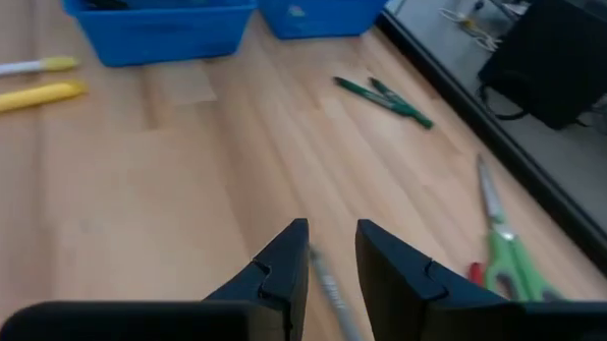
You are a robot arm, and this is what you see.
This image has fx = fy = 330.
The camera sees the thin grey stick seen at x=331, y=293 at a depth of 21.2 centimeters.
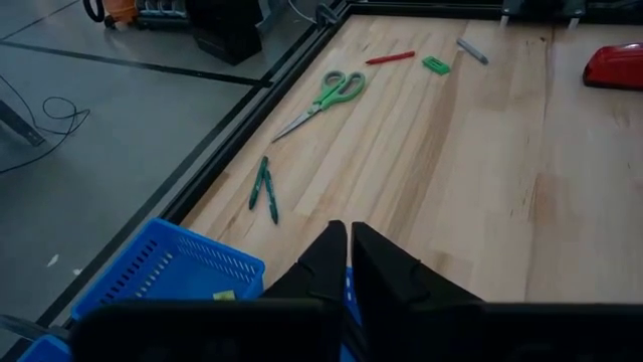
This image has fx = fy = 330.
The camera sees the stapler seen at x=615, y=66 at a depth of 42.9 centimeters.
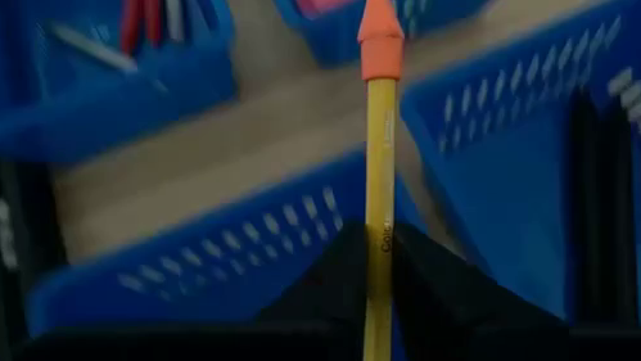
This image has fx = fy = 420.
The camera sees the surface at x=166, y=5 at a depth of 20.9 centimeters.
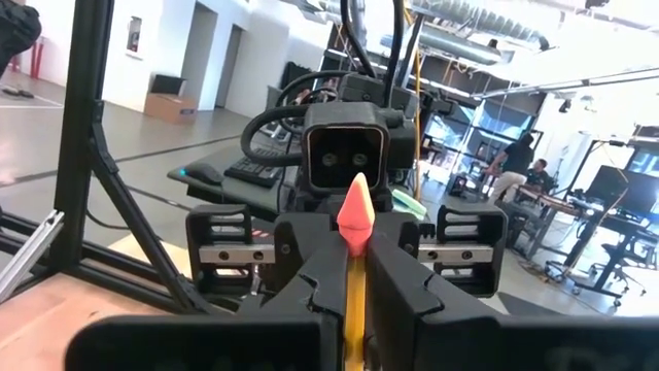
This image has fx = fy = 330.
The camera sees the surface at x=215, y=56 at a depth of 562.1 centimeters.
